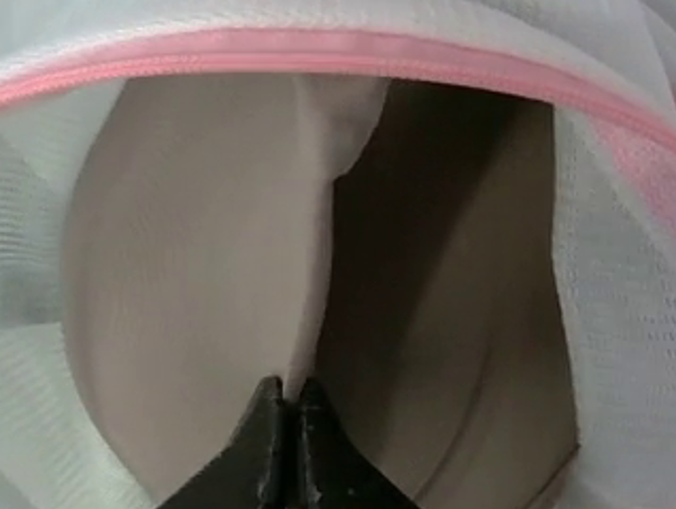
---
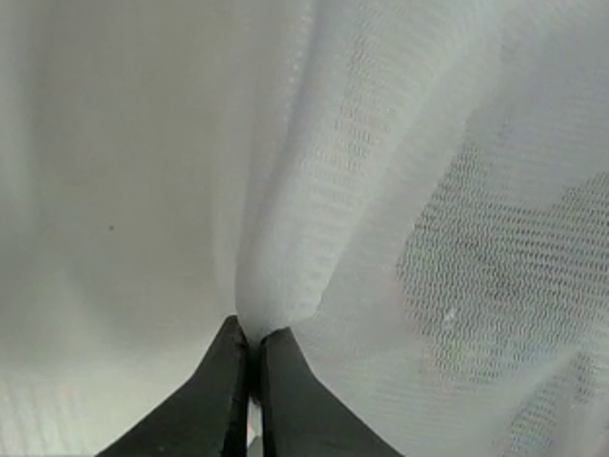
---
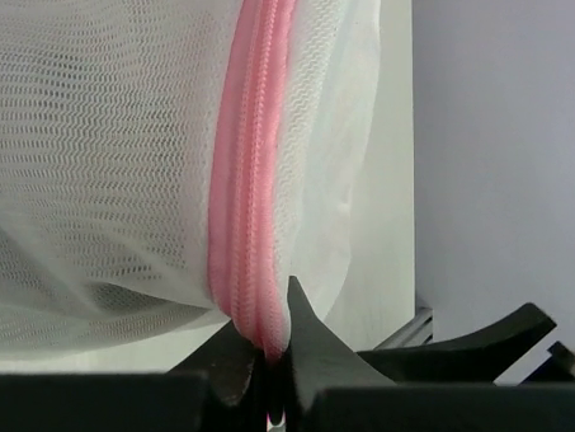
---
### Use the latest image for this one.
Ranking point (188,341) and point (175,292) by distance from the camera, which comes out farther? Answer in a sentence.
From the camera's viewpoint, the farther of point (188,341) and point (175,292) is point (188,341).

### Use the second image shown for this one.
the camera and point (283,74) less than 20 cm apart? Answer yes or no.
Yes

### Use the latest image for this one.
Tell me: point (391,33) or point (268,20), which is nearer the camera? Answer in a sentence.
In the comparison between point (391,33) and point (268,20), the closer to the camera is point (268,20).

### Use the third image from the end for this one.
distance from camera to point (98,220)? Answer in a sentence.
Point (98,220) has a depth from the camera of 16.9 cm.

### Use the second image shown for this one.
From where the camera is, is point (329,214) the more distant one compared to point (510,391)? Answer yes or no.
No

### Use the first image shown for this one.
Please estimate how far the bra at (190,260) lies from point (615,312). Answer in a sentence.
The segment joining the bra at (190,260) and point (615,312) has a length of 7.7 cm.

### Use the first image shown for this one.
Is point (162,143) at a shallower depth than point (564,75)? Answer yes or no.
No

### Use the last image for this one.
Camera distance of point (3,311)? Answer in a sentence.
Point (3,311) sits 15.0 cm from the camera.

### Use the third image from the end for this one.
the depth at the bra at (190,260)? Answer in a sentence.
The bra at (190,260) lies at roughly 15.9 cm from the camera.

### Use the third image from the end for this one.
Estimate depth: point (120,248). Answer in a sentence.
Looking through the camera, point (120,248) is about 16.7 cm away.

